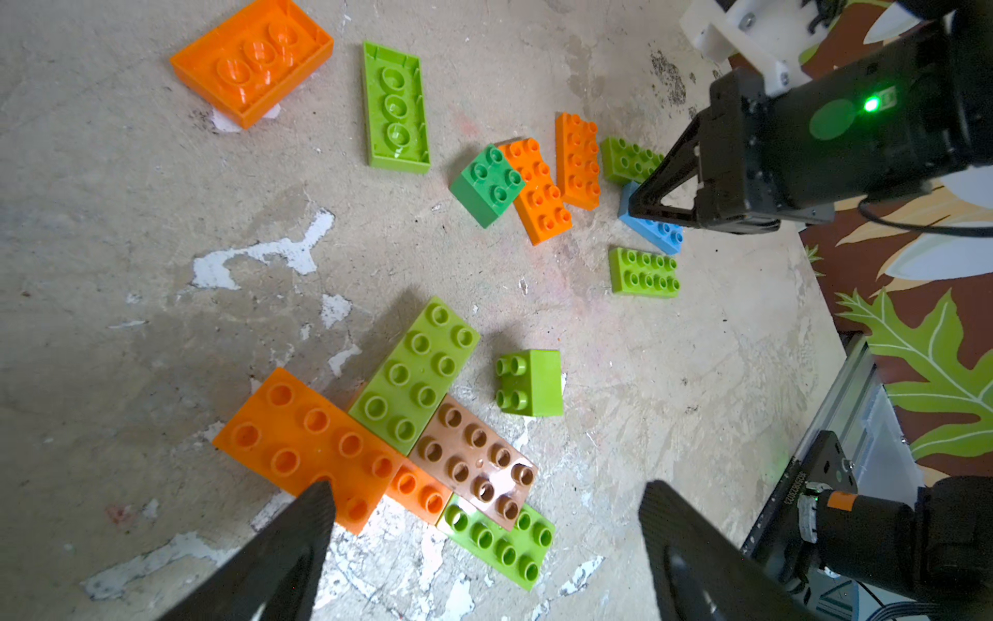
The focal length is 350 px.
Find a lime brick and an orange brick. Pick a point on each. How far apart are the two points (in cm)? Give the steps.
Lime brick: pixel (515, 550), depth ≈ 17.4 cm
Orange brick: pixel (291, 436), depth ≈ 13.3 cm
Gap across the image ≈ 11.1 cm
Depth gap = 17.4 - 13.3 = 4.1 cm
Total distance = √(gap across the image² + depth gap²) = √(11.1² + 4.1²) = 11.8 cm
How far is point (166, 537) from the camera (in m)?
0.126
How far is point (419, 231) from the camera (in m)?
0.196
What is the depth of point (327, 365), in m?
0.162
